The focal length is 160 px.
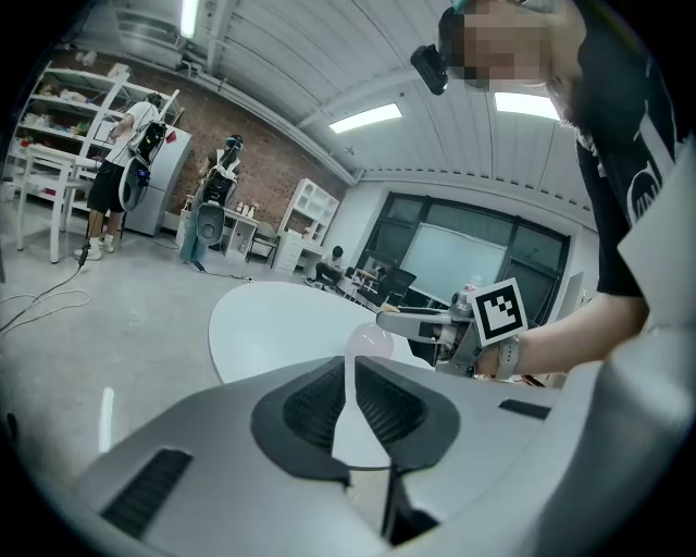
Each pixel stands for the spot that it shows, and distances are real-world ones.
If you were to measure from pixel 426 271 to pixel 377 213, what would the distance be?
166.1cm

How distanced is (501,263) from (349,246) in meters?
2.86

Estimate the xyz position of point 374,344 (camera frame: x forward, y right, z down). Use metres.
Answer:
(0.219, 0.036, 0.094)

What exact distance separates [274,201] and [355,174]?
2050 mm

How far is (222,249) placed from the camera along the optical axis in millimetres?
2516

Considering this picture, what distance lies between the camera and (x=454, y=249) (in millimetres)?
2559

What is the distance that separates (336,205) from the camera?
3747mm

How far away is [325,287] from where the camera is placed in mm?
2976

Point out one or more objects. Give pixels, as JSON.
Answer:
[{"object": "bottle", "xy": [368, 342]}, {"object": "table", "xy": [271, 326]}]

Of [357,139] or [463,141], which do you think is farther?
[357,139]

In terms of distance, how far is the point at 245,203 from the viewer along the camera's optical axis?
8.629ft

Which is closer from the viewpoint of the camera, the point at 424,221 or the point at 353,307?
the point at 353,307

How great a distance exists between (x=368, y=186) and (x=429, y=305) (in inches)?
114.90

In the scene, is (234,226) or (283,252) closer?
(234,226)

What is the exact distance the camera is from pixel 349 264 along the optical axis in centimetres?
355.1

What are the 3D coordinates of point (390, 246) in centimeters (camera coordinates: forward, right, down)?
(336.3, 88.3, -65.4)

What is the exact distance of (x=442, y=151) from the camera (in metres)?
1.95

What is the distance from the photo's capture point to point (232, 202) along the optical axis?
2457 millimetres
